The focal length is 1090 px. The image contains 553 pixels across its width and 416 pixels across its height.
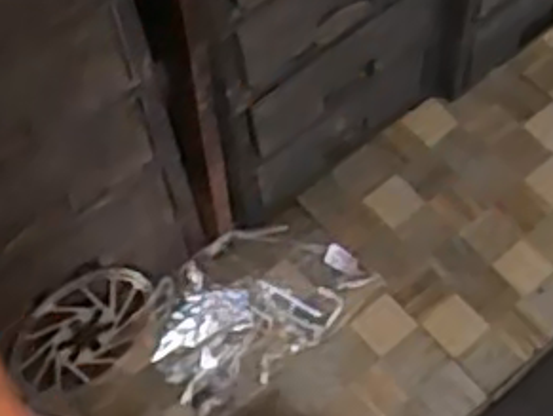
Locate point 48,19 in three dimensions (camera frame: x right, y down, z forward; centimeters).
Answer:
(-19.6, -16.3, 96.8)

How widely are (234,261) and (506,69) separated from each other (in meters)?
0.538

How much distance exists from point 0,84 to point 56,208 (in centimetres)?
23.6

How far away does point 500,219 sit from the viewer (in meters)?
1.538

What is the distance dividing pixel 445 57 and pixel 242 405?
56.7 centimetres

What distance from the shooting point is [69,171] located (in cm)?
117.8

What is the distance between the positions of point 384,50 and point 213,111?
0.902 feet

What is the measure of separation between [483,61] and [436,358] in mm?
476

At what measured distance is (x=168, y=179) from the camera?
1.331 meters

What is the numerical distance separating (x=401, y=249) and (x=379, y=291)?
84mm

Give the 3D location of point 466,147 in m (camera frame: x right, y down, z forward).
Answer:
(0.283, -0.091, 1.602)

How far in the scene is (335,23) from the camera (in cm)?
131.2

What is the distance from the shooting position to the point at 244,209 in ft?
4.967

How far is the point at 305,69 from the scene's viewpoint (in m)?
1.311

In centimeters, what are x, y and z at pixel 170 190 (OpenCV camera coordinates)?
(-12.8, -2.1, 134.7)

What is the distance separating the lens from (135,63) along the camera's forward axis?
43.53 inches

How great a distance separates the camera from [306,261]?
1.504m

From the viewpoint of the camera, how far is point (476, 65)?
163.9 centimetres
